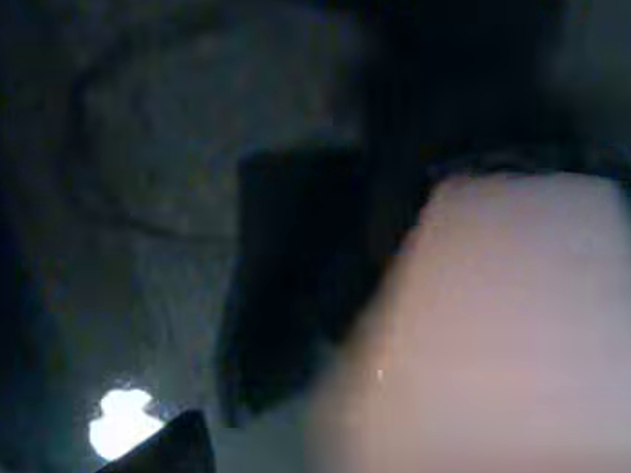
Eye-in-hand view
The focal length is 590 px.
The z-distance from the camera to the surface at (x=380, y=257) is 101 mm.
A straight line from the surface at (x=250, y=29) to the surface at (x=362, y=329) would be 53 mm long.
Looking through the camera, the surface at (x=362, y=329) is about 106 mm away.
Measured from the camera, the surface at (x=344, y=264) is 103 mm away.
The distance from the camera to the surface at (x=163, y=37) is 95 mm.
From the lens, the surface at (x=196, y=269) is about 109 mm away.
